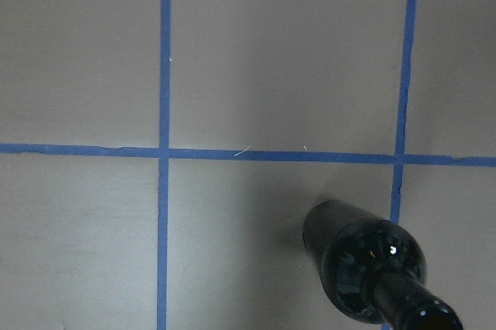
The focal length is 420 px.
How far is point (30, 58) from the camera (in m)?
0.412
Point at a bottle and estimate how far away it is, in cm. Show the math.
Position in the image: (370, 261)
Opposite edges: (336, 306), (424, 258)
Apparent size = √((424 - 336)² + (306 - 258)²) = 100 px
Real size ≈ 6.6 cm
Depth = focal length × real size / apparent size = 420 × 6.6 / 100 = 27.7 cm
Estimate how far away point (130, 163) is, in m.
0.426
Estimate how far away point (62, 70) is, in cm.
41.4
